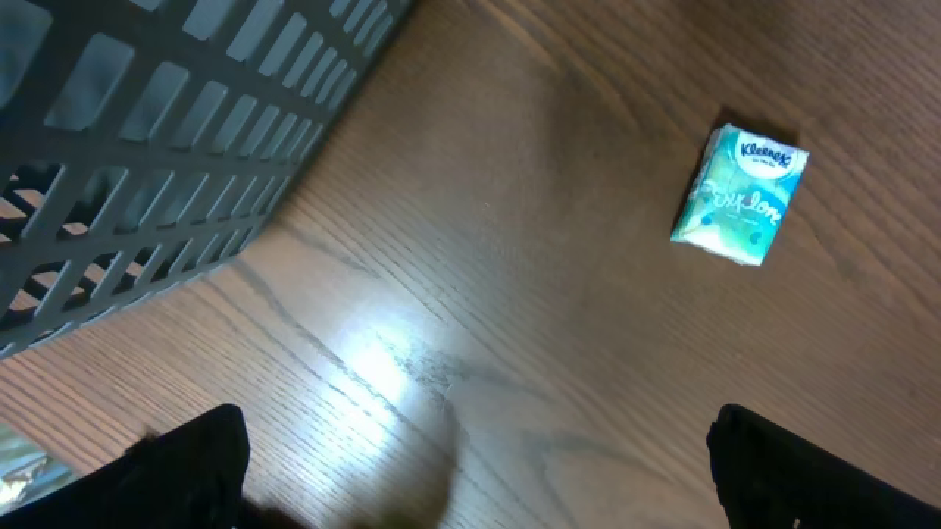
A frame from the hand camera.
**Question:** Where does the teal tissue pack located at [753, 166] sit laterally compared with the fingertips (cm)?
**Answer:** 16.5 centimetres right

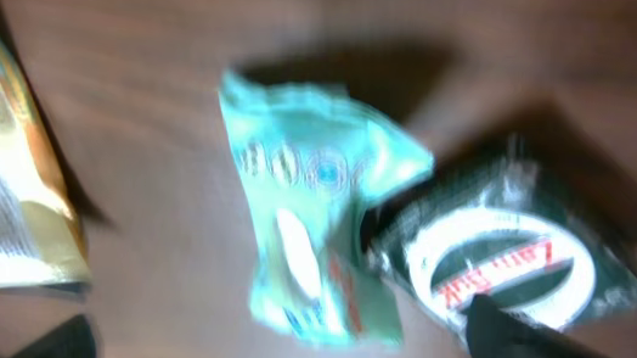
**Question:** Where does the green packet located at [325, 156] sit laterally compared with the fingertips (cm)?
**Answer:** 1.8 centimetres right

